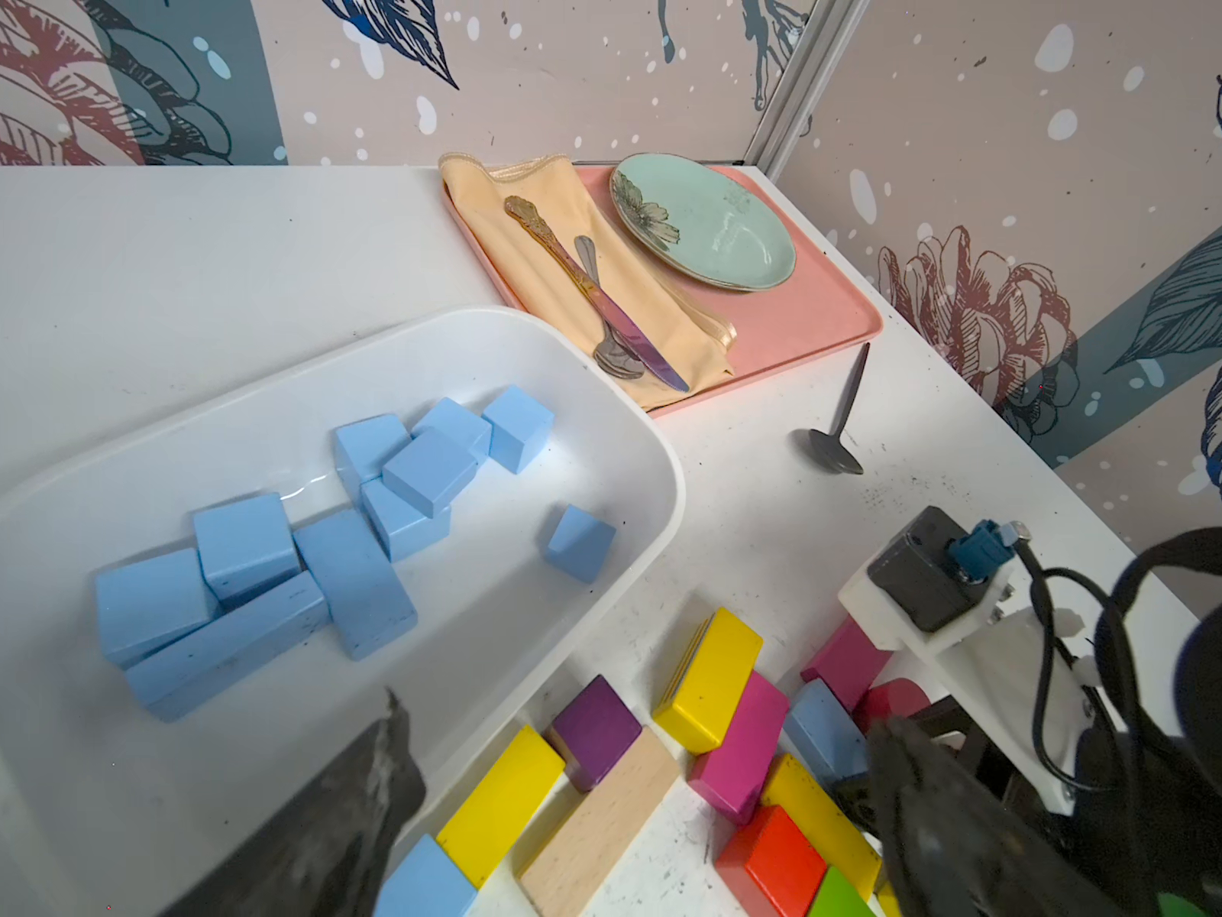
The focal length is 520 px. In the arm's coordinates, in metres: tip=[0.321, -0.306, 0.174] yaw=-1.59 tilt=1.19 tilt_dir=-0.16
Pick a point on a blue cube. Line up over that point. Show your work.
Blue cube: pixel (208, 660)
Going straight down, the gripper lands at: (511, 828)
Gap right in the picture: about -0.119 m
Gap up in the picture: about 0.042 m
Picture right, in the arm's axes = (cos(yaw), sin(yaw)) = (cos(-1.59), sin(-1.59)) = (-0.019, -1.000)
Picture up, in the arm's axes = (-sin(yaw), cos(yaw)) = (1.000, -0.019)
Move = gap right * picture right + gap up * picture up = -0.119 * (-0.019, -1.000) + 0.042 * (1.000, -0.019) = (0.044, 0.118) m
Target = tip + move = (0.321, -0.306) + (0.044, 0.118) = (0.365, -0.188) m
Distance to move = sqrt(0.044^2 + 0.118^2) = 0.126 m
Already lined up (within 0.02 m)? 0.126 >= 0.02, so no
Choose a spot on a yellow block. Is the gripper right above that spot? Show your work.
Yellow block: pixel (703, 695)
Going straight down, the gripper lands at: (511, 828)
Gap right in the picture: about 0.080 m
Gap up in the picture: about 0.049 m
Picture right, in the arm's axes = (cos(yaw), sin(yaw)) = (cos(-1.59), sin(-1.59)) = (-0.019, -1.000)
Picture up, in the arm's axes = (-sin(yaw), cos(yaw)) = (1.000, -0.019)
Move = gap right * picture right + gap up * picture up = 0.080 * (-0.019, -1.000) + 0.049 * (1.000, -0.019) = (0.047, -0.081) m
Target = tip + move = (0.321, -0.306) + (0.047, -0.081) = (0.368, -0.387) m
Distance to move = sqrt(0.047^2 + (-0.081)^2) = 0.094 m
Lined up (within 0.02 m)? 0.094 >= 0.02, so no
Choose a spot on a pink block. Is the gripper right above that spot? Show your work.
Pink block: pixel (728, 775)
Going straight down, the gripper lands at: (511, 828)
Gap right in the picture: about 0.097 m
Gap up in the picture: about 0.021 m
Picture right, in the arm's axes = (cos(yaw), sin(yaw)) = (cos(-1.59), sin(-1.59)) = (-0.019, -1.000)
Picture up, in the arm's axes = (-sin(yaw), cos(yaw)) = (1.000, -0.019)
Move = gap right * picture right + gap up * picture up = 0.097 * (-0.019, -1.000) + 0.021 * (1.000, -0.019) = (0.019, -0.097) m
Target = tip + move = (0.321, -0.306) + (0.019, -0.097) = (0.340, -0.403) m
Distance to move = sqrt(0.019^2 + (-0.097)^2) = 0.099 m
Lined up (within 0.02 m)? 0.099 >= 0.02, so no
